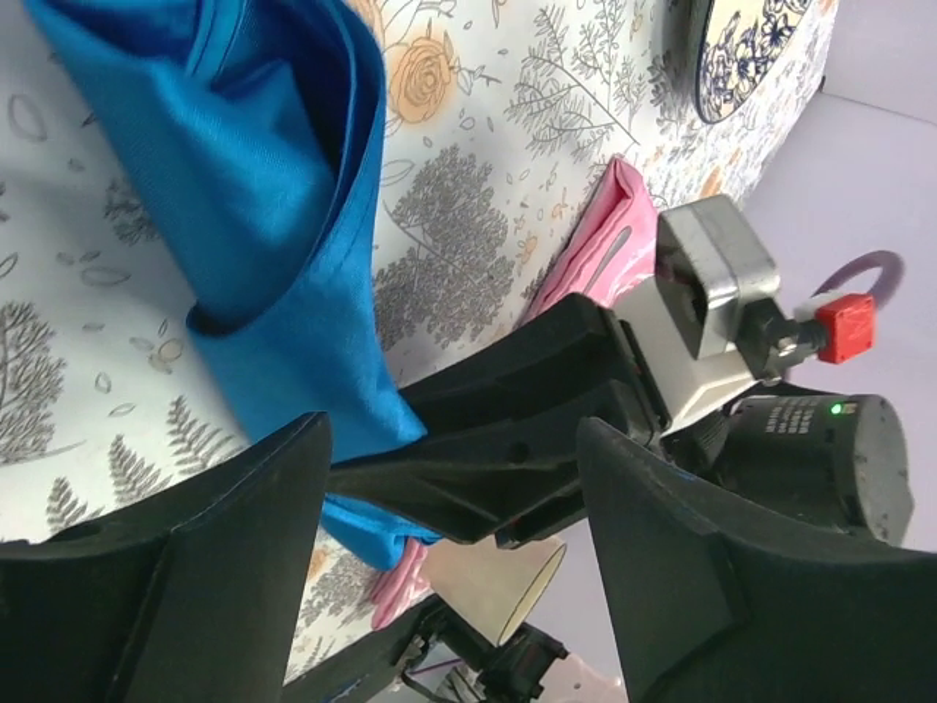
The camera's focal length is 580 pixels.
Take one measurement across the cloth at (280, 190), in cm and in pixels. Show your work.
Actual size ≈ 5.8 cm
Edges: (169, 246), (382, 140)
Size in the image = √((382 - 169)² + (246 - 140)²) = 238 px
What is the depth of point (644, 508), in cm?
9.5
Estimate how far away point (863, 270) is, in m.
0.737
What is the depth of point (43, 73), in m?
0.108
